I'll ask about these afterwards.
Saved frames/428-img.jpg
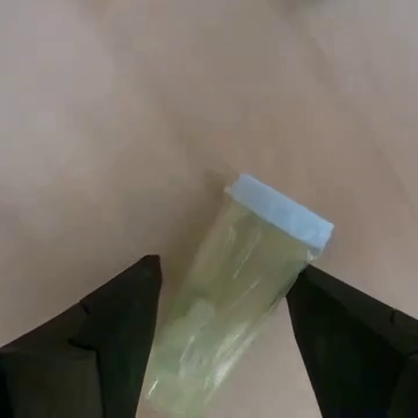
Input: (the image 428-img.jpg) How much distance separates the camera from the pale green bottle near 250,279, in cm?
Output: 10.1 centimeters
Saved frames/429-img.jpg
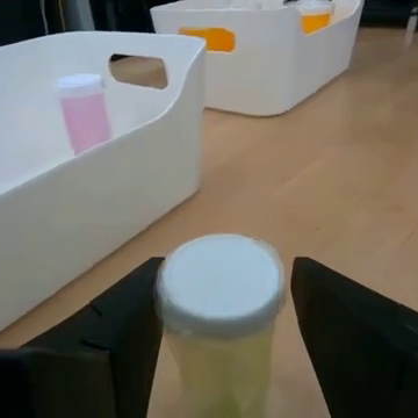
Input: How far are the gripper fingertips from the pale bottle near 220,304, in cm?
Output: 3.4 centimeters
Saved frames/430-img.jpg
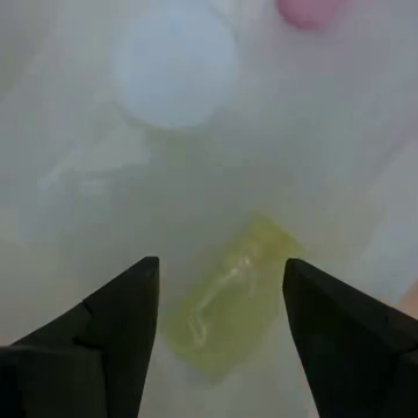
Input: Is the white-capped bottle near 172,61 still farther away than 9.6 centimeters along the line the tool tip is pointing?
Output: nope
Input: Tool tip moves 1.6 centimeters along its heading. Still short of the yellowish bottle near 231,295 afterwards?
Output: yep
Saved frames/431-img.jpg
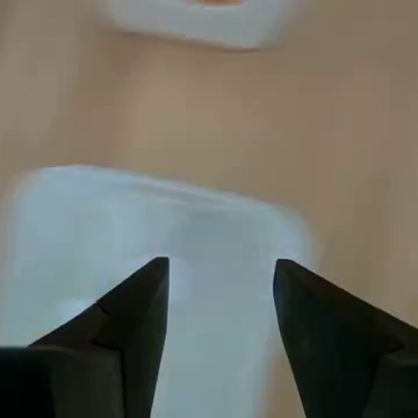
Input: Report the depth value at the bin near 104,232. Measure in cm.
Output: 24.8 centimeters
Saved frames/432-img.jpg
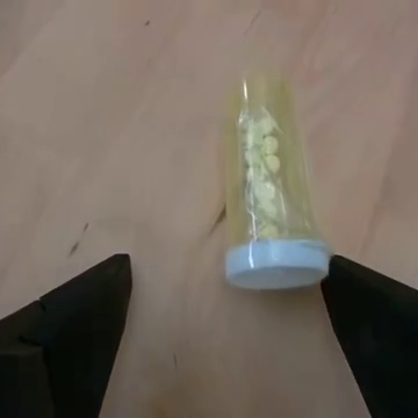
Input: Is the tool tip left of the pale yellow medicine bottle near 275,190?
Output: yep
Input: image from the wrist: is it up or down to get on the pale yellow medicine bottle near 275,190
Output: up
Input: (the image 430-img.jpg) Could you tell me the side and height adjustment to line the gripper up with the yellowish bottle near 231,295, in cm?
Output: 0.7 centimeters to the right / 2.7 centimeters down
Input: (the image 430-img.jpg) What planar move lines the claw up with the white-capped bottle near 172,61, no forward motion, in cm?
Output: 1.6 centimeters to the left / 6.0 centimeters up
